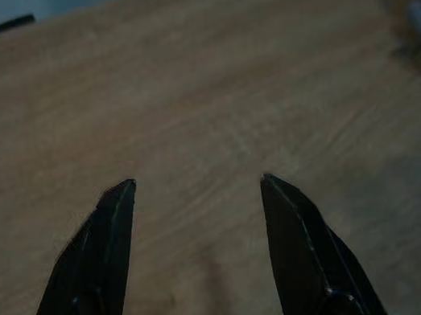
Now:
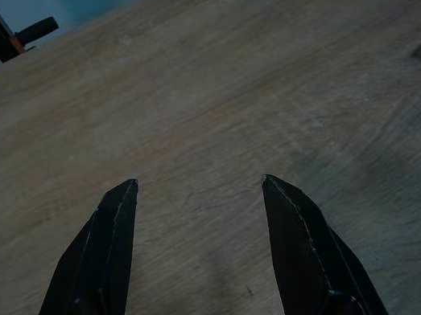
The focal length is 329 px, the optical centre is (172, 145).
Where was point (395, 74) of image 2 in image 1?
[353, 86]
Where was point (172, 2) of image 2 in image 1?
[143, 3]
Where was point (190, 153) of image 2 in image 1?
[133, 148]
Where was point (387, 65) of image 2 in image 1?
[346, 77]
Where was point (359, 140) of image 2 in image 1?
[309, 147]
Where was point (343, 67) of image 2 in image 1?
[302, 75]
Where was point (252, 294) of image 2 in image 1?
[172, 303]
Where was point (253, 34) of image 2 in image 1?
[218, 38]
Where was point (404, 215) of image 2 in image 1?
[346, 227]
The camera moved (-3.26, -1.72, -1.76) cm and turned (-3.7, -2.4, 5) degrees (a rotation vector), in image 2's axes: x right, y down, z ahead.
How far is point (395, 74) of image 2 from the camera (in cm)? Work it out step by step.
In image 1: (353, 86)
Lens distortion: small
Corrected for the turn = (353, 86) rotated by (3.7, 2.4, -5) degrees = (367, 45)
Disparity in y = 45 − 74 = -29 px
Pixels from centre = 45 − 145 = -100 px
Depth = (focal length × move down − pixels from centre × move ahead) ÷ disparity = (329 × (-1.72) − (-100) × (-1.76)) ÷ (-29) = (-565.88 − 176) ÷ (-29) = -741.88 ÷ (-29) = 25.6 cm
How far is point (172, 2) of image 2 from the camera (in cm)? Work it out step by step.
In image 1: (143, 3)
Lens distortion: small
Corrected for the turn = (143, 3) rotated by (3.7, 2.4, -5) degrees = (143, -20)
Disparity in x = 143 − 172 = -29 px
Pixels from centre = 143 − 172 = -29 px
Depth = (focal length × move right − pixels from centre × move ahead) ÷ disparity = (329 × (-3.26) − (-29) × (-1.76)) ÷ (-29) = (-1072.54 − 51.04) ÷ (-29) = -1123.58 ÷ (-29) = 38.7 cm
